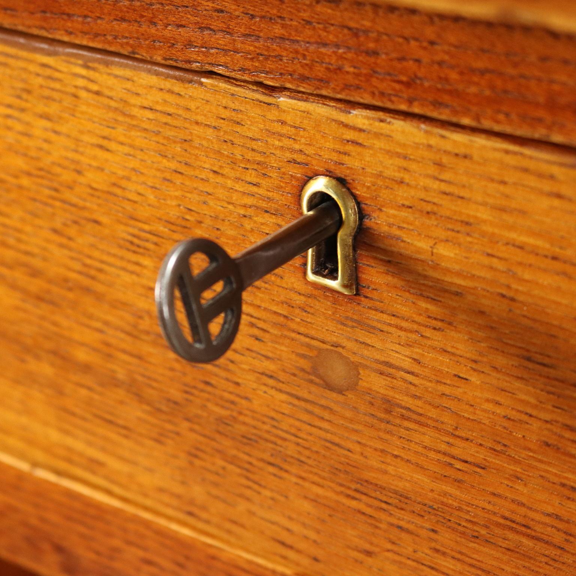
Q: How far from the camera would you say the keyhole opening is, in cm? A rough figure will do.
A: I'd say 25cm.
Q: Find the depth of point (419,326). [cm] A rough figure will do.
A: I'd say 24cm.
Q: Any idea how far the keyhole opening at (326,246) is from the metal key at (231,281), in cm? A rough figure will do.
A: Around 4cm, point to point.
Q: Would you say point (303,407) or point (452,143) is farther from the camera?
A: Point (303,407) is the farther one.
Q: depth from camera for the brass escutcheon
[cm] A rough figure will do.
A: It's 24cm away.
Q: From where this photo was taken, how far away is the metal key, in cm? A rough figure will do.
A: Looks like 21cm.
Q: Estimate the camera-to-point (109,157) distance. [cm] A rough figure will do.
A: About 27cm from the camera.
